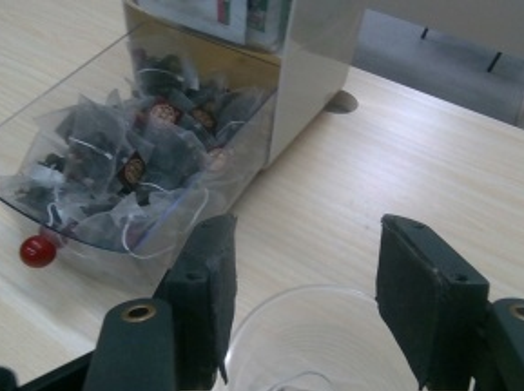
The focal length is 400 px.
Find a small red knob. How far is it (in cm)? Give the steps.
Pixel: (38, 248)
Edges: (38, 236), (38, 267)
Size in pixels = 267 - 236 = 31 px
Real size ~ 1.6 cm
Distance from the camera = focal length * real size / size in pixels = 400 * 1.6 / 31 = 20.6 cm
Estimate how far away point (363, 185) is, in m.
0.317
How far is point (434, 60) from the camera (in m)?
1.915
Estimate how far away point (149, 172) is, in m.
0.248
